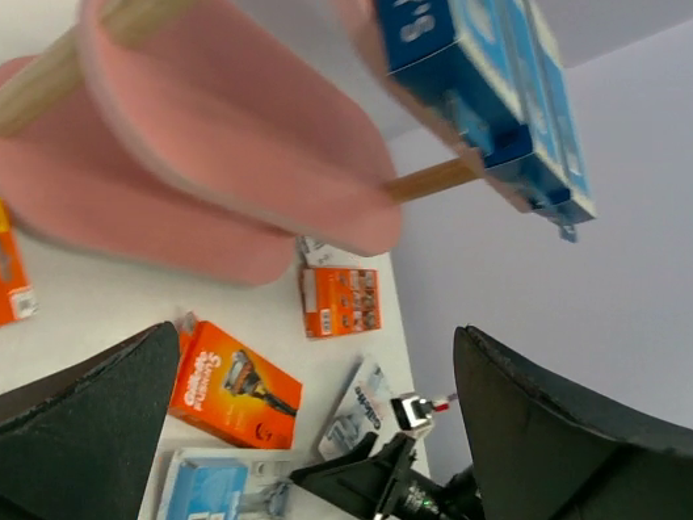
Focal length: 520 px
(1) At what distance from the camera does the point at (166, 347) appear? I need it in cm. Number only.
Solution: 13.7
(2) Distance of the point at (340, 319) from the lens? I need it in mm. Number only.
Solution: 753
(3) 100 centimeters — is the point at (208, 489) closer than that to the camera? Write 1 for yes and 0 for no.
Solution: 1
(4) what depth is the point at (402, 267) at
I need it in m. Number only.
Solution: 1.036
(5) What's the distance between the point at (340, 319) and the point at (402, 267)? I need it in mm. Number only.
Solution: 316
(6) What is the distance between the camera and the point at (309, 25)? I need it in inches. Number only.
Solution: 26.5
